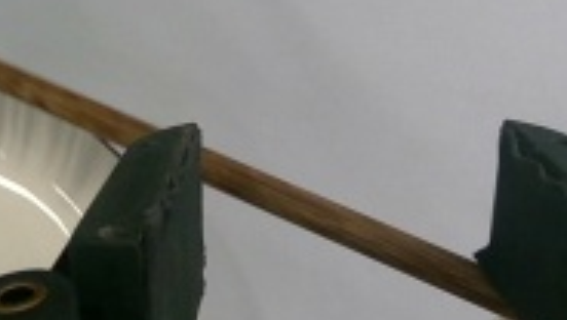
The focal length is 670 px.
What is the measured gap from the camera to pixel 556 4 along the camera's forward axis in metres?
0.351

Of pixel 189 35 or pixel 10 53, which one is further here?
pixel 189 35

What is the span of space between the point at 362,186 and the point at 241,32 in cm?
9.4

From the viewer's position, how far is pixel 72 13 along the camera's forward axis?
0.298 metres

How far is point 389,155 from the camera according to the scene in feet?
0.919

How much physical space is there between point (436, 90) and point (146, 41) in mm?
132

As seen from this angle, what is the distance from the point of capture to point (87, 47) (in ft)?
0.947

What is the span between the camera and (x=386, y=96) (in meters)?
0.298

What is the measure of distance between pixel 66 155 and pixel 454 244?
14.8 cm

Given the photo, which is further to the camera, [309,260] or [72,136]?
[309,260]

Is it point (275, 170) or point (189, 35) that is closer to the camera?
point (275, 170)

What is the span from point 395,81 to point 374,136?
35 millimetres

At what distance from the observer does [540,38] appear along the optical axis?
33.4 cm

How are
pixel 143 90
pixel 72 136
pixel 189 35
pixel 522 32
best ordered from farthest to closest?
pixel 522 32
pixel 189 35
pixel 143 90
pixel 72 136

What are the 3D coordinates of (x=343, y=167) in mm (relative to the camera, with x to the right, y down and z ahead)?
(25, 3, 273)

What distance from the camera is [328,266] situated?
248mm

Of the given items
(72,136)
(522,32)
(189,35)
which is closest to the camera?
(72,136)

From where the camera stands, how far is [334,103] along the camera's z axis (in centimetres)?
29.2

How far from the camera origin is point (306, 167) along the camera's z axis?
0.888 ft

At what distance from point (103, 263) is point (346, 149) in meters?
0.214

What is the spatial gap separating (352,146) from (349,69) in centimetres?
4.3

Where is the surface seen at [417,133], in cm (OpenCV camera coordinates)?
(5.8, -1.1, 28.9)

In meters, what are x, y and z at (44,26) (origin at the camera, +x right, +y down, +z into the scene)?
(-0.105, -0.059, 0.292)
